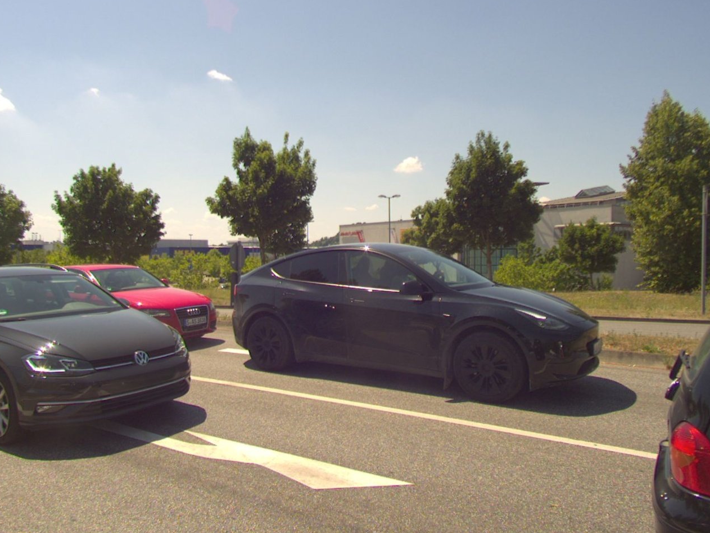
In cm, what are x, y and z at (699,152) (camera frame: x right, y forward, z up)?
(1403, 2413, 454)

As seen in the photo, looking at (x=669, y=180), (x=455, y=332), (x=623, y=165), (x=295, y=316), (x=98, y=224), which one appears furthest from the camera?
(x=98, y=224)

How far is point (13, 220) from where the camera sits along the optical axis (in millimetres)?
40060

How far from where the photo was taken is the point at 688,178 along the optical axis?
23.7m

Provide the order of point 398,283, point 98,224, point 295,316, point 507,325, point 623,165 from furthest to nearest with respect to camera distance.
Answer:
point 98,224 → point 623,165 → point 398,283 → point 295,316 → point 507,325

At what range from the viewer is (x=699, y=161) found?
77.3 feet

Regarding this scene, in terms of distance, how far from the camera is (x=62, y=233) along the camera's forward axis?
122ft

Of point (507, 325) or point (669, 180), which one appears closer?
point (507, 325)

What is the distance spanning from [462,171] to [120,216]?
854 inches

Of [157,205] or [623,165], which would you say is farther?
[157,205]

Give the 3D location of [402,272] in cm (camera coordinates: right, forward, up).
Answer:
(62, 763, -7)

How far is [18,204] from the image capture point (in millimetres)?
39403

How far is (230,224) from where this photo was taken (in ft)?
99.6

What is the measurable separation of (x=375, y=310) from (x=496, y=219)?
24189 millimetres

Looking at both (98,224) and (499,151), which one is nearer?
(499,151)

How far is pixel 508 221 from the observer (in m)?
30.3

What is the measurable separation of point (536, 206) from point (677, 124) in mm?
7472

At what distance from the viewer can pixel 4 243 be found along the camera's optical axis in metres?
38.3

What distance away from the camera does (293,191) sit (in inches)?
1086

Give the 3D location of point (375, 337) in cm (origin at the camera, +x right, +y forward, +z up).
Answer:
(22, 645, -79)

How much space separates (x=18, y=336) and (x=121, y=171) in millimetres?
37326

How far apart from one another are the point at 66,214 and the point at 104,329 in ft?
116

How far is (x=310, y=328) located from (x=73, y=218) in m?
33.4
